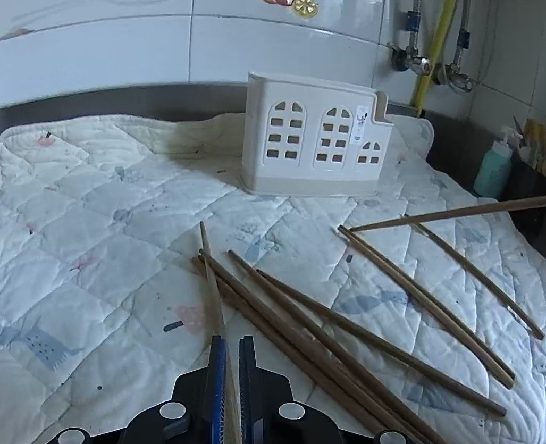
Q: Where along the depth axis is the teal bottle located at x=493, y=166, counting from the camera? Answer in cm.
A: 55.1 cm.
Q: From the camera, how far is the white house-shaped utensil holder located at x=313, y=143? Answer in cm.
A: 38.0 cm.
Q: What's the depth of the quilted white mat located at x=60, y=259 in this frame? Answer in cm.
A: 24.6 cm.
Q: Does the camera see pixel x=10, y=256 from a shorter distance than pixel x=109, y=320?
A: No.
